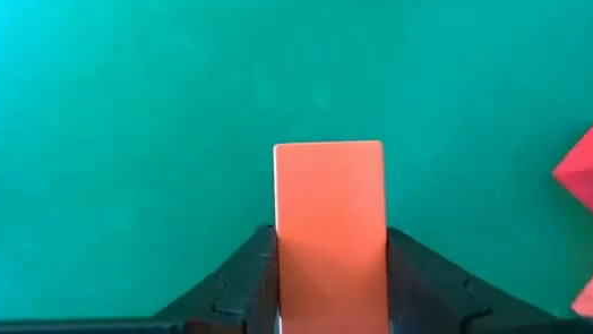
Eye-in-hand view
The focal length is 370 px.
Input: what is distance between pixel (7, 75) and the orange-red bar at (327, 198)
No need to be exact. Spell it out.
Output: Thirteen centimetres.
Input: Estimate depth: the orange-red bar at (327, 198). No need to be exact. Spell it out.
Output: Ten centimetres.
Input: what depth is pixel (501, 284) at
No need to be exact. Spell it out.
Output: Thirteen centimetres.
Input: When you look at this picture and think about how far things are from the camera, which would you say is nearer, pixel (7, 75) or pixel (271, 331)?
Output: Pixel (271, 331).
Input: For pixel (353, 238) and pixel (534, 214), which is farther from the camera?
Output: Pixel (534, 214).
